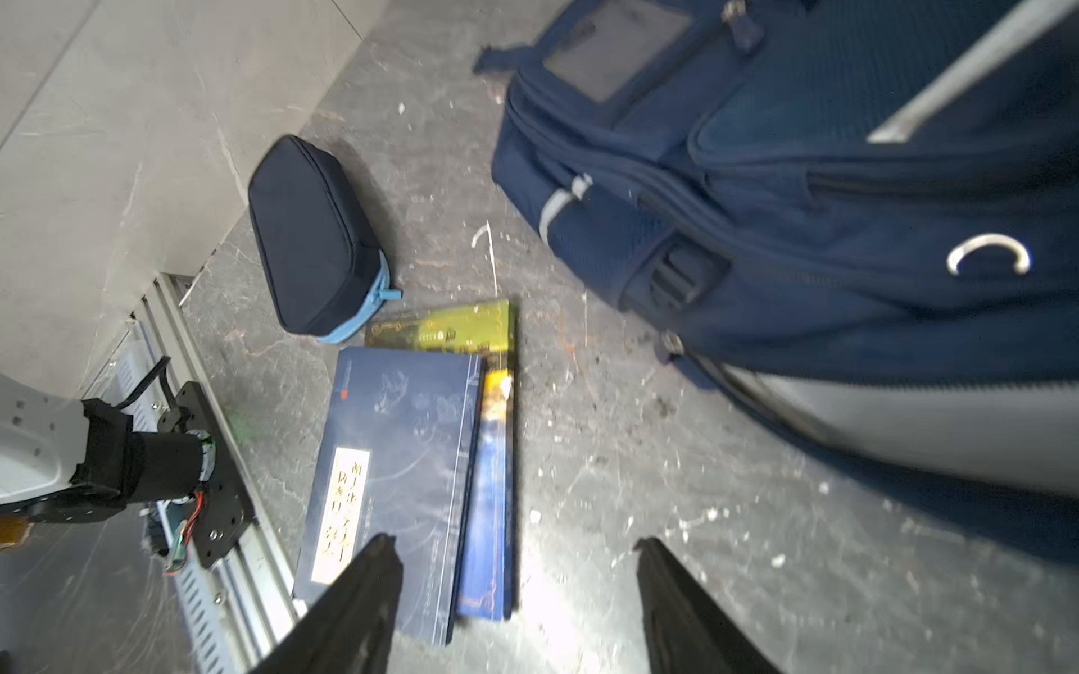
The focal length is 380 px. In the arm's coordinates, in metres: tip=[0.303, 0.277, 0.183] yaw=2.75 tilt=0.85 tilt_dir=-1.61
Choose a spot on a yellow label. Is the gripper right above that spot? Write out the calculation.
Yellow label: at (339, 527)
Going straight down, the gripper lands at: (621, 502)
Error right in the picture ≈ -0.211 m
Error up in the picture ≈ -0.023 m
Picture right, in the arm's axes = (cos(yaw), sin(yaw)) = (cos(2.75), sin(2.75)) = (-0.924, 0.382)
Picture up, in the arm's axes = (-sin(yaw), cos(yaw)) = (-0.382, -0.924)
Move = error right × picture right + error up × picture up = -0.211 × (-0.924, 0.382) + (-0.023) × (-0.382, -0.924) = (0.204, -0.059) m
Target = tip + move = (0.303, 0.277) + (0.204, -0.059) = (0.507, 0.218) m
Distance to move = √(0.204² + (-0.059)²) = 0.212 m
Lined up (within 0.02 m)? 0.212 ≥ 0.02, so no
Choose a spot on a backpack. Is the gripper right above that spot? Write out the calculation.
Backpack: at (796, 174)
Going straight down, the gripper lands at: (621, 502)
Error right in the picture ≈ 0.095 m
Error up in the picture ≈ 0.127 m
Picture right, in the arm's axes = (cos(yaw), sin(yaw)) = (cos(2.75), sin(2.75)) = (-0.924, 0.382)
Picture up, in the arm's axes = (-sin(yaw), cos(yaw)) = (-0.382, -0.924)
Move = error right × picture right + error up × picture up = 0.095 × (-0.924, 0.382) + 0.127 × (-0.382, -0.924) = (-0.136, -0.081) m
Target = tip + move = (0.303, 0.277) + (-0.136, -0.081) = (0.167, 0.196) m
Distance to move = √((-0.136)² + (-0.081)²) = 0.158 m
Lined up (within 0.02 m)? 0.158 ≥ 0.02, so no
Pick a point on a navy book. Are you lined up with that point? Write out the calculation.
Navy book: at (402, 417)
Going straight down, the gripper lands at: (621, 502)
Error right in the picture ≈ -0.163 m
Error up in the picture ≈ 0.053 m
Picture right, in the arm's axes = (cos(yaw), sin(yaw)) = (cos(2.75), sin(2.75)) = (-0.924, 0.382)
Picture up, in the arm's axes = (-sin(yaw), cos(yaw)) = (-0.382, -0.924)
Move = error right × picture right + error up × picture up = -0.163 × (-0.924, 0.382) + 0.053 × (-0.382, -0.924) = (0.130, -0.111) m
Target = tip + move = (0.303, 0.277) + (0.130, -0.111) = (0.433, 0.166) m
Distance to move = √(0.130² + (-0.111)²) = 0.171 m
Lined up (within 0.02 m)? 0.171 ≥ 0.02, so no
